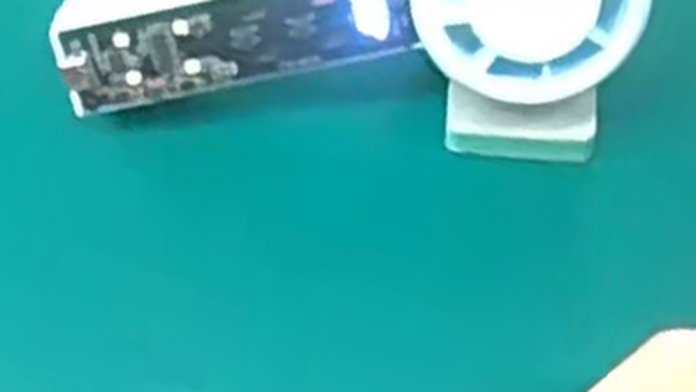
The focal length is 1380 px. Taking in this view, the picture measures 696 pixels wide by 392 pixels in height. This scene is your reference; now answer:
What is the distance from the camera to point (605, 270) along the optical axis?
364mm

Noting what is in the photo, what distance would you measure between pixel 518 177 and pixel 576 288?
0.112ft

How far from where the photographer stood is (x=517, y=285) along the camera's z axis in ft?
1.199

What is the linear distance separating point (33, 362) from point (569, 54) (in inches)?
6.36

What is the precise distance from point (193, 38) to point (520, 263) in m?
0.105

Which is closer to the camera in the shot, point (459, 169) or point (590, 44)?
point (590, 44)

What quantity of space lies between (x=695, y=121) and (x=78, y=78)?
0.537ft

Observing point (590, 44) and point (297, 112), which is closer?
point (590, 44)

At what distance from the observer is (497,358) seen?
0.362m

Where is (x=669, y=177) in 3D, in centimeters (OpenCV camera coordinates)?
(8.6, -0.5, 36.6)

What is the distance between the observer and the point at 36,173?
38.7cm

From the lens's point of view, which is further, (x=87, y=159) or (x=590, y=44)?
(x=87, y=159)

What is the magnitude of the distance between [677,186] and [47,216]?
0.172m

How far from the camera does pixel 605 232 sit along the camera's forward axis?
36.5cm

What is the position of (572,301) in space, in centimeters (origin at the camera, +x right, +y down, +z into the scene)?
(5.9, 2.8, 36.3)

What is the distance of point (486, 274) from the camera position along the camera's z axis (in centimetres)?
36.7

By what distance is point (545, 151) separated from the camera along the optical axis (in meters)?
0.370

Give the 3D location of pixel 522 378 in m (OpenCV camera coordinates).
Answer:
(0.045, 0.048, 0.360)

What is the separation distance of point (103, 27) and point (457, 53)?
0.092 m

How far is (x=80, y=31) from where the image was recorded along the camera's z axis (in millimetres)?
356

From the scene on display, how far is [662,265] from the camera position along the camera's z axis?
1.192 ft
